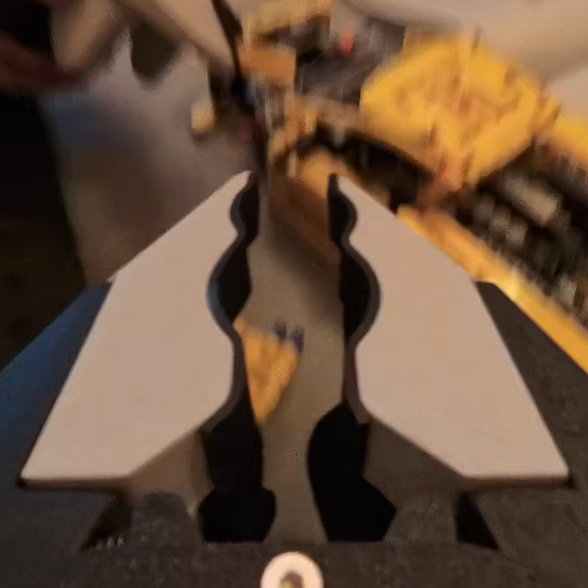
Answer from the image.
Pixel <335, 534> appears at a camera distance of 19.0cm.
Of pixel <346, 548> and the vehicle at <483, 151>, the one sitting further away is the vehicle at <483, 151>.
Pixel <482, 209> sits 20.4cm from the camera.
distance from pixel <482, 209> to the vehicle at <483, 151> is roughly 2.7cm
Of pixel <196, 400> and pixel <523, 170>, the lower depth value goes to pixel <196, 400>.
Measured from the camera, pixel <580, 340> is 17.4cm away.
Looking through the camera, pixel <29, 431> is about 7.2cm away.
